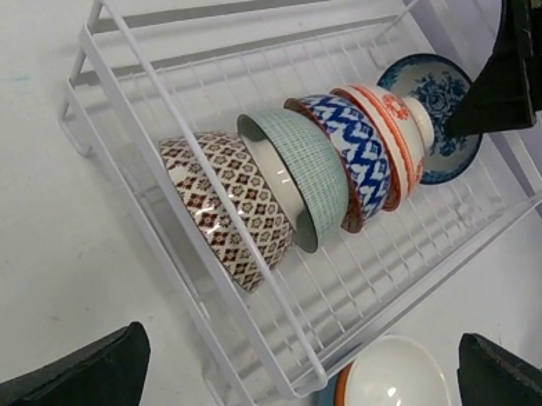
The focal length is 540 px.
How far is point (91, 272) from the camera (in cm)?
38.4
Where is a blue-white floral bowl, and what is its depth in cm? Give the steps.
Pixel: (427, 78)
Edge pixels: (412, 55), (464, 168)
Size in the image = sqrt((464 - 412)**2 + (168 - 55)**2) = 124 px
True size ~ 11.1 cm
Depth = focal length * true size / size in the image = 540 * 11.1 / 124 = 48.3 cm
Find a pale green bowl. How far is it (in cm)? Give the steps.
Pixel: (307, 153)
Edge pixels: (270, 110), (341, 220)
Size in the image = sqrt((341 - 270)**2 + (220 - 110)**2) = 131 px
True size ~ 8.9 cm
Depth = focal length * true size / size in the image = 540 * 8.9 / 131 = 36.7 cm
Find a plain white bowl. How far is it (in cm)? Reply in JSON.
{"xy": [394, 399], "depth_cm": 48.7}
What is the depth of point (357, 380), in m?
0.48
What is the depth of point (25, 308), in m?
0.35
